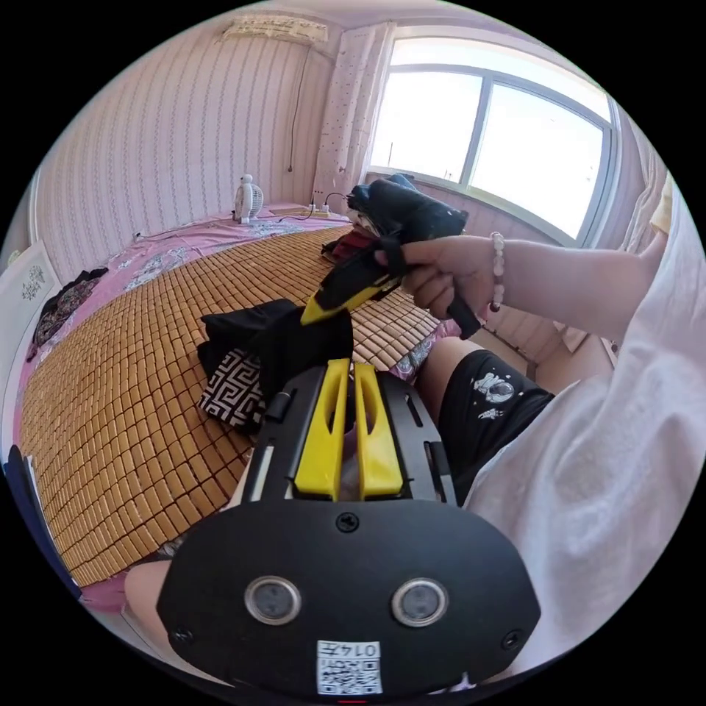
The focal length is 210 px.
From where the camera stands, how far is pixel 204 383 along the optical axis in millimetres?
333

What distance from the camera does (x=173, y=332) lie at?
407 millimetres

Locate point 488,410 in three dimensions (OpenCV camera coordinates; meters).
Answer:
(0.214, 0.081, 0.287)

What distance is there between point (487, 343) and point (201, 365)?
1.986 metres

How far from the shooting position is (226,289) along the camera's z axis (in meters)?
0.555

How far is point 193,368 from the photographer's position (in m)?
0.350

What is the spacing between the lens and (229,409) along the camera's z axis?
265 mm

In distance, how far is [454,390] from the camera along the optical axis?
0.373m

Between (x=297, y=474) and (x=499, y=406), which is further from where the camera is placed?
(x=499, y=406)

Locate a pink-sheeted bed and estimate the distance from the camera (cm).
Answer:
[184,254], 74.1 cm

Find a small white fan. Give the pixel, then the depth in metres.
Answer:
[245, 198], 0.983 metres

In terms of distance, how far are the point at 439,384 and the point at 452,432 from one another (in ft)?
0.402

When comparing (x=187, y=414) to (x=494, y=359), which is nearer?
(x=187, y=414)

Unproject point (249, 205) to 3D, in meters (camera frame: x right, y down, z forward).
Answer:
(-0.689, -1.004, 1.019)

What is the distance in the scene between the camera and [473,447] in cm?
27.6

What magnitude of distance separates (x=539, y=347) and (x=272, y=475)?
2184 millimetres

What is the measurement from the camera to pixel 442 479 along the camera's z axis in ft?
0.203

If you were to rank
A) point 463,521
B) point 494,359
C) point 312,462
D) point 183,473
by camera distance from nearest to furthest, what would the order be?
point 463,521 < point 312,462 < point 183,473 < point 494,359

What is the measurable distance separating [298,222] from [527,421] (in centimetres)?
150.1
